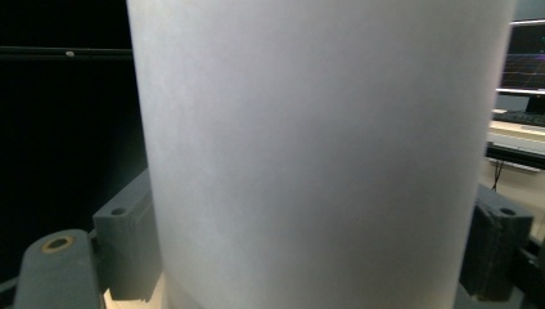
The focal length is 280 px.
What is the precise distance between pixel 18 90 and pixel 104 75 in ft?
0.82

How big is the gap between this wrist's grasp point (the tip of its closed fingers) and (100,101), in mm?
1145

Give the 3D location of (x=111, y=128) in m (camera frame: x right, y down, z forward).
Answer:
(-0.627, -0.101, 1.085)

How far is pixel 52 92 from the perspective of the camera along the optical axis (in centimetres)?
93.1

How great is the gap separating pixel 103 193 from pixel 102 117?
1.038 feet

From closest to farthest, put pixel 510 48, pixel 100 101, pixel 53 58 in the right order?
pixel 53 58 < pixel 100 101 < pixel 510 48

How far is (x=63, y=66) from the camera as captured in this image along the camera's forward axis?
0.93 meters

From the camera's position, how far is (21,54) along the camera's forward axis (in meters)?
0.85

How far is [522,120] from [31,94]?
6.545ft

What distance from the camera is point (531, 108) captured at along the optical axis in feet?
4.62

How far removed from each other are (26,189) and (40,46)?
19.26 inches

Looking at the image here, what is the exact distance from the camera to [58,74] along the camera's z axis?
925mm

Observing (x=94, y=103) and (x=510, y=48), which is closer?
(x=94, y=103)

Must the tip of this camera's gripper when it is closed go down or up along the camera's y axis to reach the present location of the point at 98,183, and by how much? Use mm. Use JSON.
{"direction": "down", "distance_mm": 112}

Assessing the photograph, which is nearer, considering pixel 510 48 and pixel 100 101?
pixel 100 101

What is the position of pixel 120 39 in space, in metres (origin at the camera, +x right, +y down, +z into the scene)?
(-0.552, -0.417, 1.010)

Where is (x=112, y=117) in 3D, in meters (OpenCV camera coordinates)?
(-0.618, -0.140, 1.078)

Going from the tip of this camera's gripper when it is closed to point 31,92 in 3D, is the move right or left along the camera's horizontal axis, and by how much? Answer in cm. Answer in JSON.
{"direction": "left", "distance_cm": 78.6}

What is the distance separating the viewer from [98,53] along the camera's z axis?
0.98 m

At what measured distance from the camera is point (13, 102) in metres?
0.88

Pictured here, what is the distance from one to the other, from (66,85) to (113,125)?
0.670 ft

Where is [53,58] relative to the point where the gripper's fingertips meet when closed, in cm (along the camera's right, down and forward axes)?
(-71.8, -31.6, 78.7)

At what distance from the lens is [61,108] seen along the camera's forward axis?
0.96m

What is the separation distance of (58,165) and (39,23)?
47.1 cm

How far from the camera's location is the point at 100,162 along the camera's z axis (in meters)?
1.10

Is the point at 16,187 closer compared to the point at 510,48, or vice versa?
the point at 16,187

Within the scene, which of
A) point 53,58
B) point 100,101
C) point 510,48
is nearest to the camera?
point 53,58
